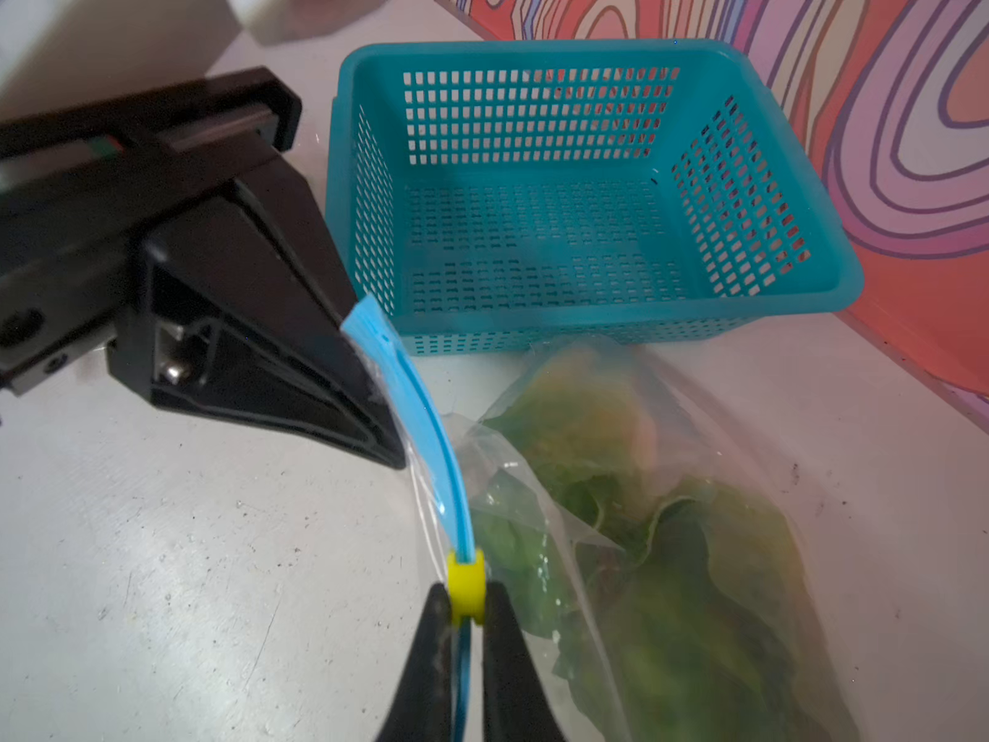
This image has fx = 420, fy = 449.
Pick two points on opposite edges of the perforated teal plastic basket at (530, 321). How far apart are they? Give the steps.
Physical span ~ 36.1 cm
Edge pixels: (329, 204), (818, 178)
Apparent span = sqrt((818 - 329)**2 + (204 - 178)**2) = 490 px
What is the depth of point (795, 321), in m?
0.390
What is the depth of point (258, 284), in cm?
10.1
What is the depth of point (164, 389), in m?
0.123
